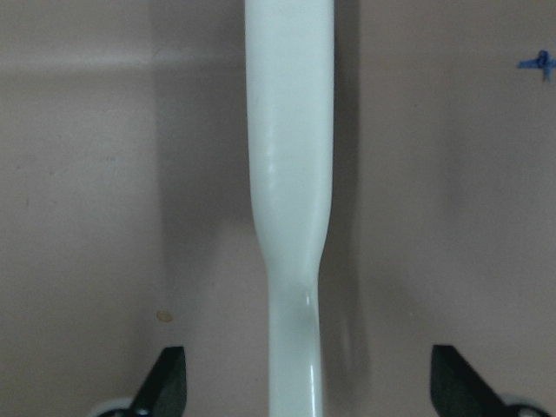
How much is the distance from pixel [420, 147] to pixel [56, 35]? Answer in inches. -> 8.7 inches
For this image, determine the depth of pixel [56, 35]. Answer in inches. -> 9.1 inches
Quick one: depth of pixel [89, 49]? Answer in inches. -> 9.2 inches
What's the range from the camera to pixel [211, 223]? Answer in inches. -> 9.7 inches
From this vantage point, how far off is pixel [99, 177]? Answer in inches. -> 9.5 inches
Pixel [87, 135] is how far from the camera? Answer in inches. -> 9.4 inches
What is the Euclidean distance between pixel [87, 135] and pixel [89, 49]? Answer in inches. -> 2.0 inches
